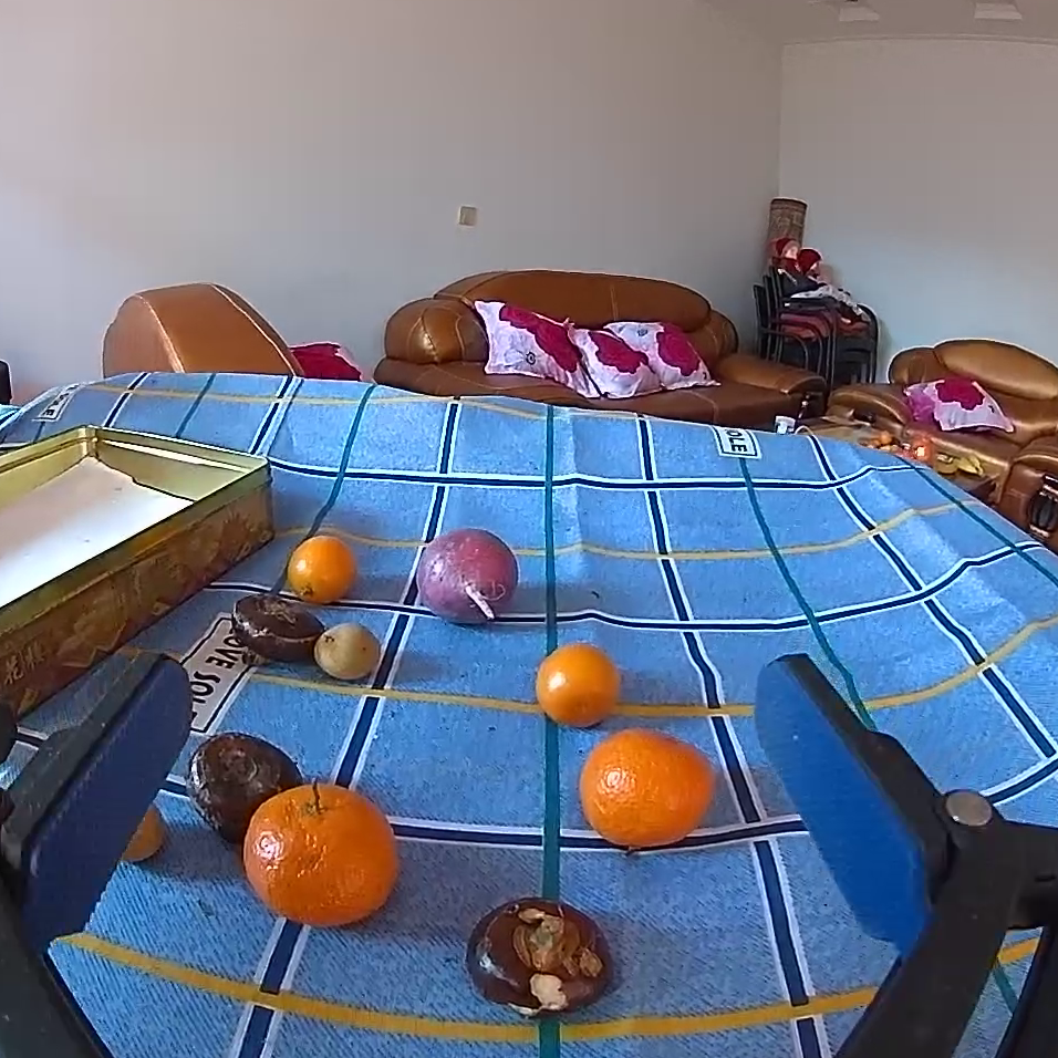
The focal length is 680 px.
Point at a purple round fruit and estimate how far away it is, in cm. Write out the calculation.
Pixel: (466, 577)
Opposite edges: (417, 576), (517, 576)
Apparent size = 517 - 417 = 100 px
Physical size ≈ 5.0 cm
Distance = focal length · physical size / apparent size = 680 · 5.0 / 100 = 34.0 cm
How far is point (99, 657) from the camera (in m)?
0.284
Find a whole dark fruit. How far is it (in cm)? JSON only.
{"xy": [232, 771], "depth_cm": 20.0}
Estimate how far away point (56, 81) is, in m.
1.874
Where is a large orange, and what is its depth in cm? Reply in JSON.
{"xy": [319, 851], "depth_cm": 16.3}
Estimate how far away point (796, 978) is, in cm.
14.4
